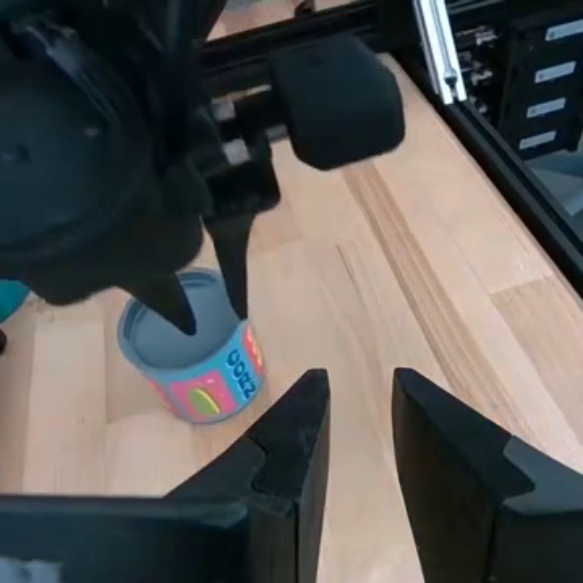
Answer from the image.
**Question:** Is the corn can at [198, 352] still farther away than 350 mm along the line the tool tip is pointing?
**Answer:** no

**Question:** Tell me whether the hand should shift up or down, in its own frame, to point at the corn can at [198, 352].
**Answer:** down

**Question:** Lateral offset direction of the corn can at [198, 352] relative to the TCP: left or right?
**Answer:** left

